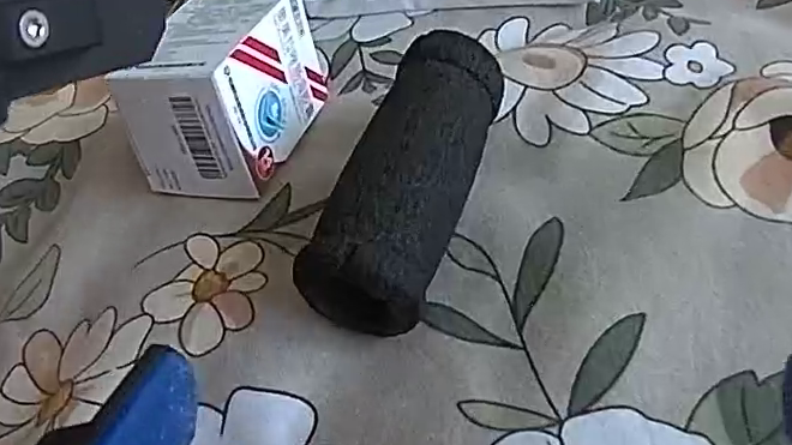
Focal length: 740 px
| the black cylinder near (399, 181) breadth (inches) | 1.2 |
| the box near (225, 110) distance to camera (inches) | 7.6 |
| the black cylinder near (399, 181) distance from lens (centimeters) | 17.8 |
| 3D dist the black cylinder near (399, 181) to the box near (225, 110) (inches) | 2.2 |
